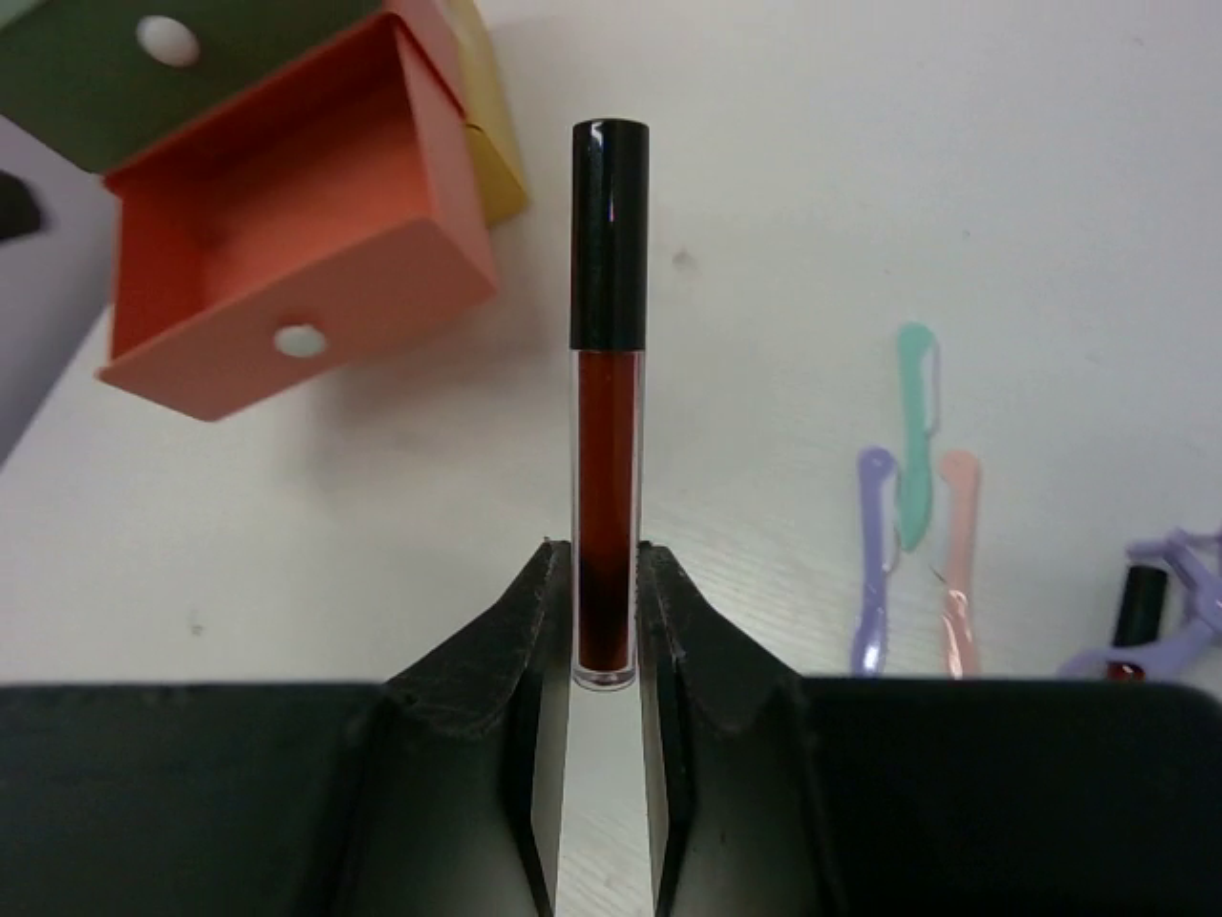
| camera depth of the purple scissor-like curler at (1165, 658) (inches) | 10 |
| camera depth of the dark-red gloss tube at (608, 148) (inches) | 5 |
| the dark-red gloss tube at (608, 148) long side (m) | 0.10 |
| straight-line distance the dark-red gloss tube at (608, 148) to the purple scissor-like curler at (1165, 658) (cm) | 26 |
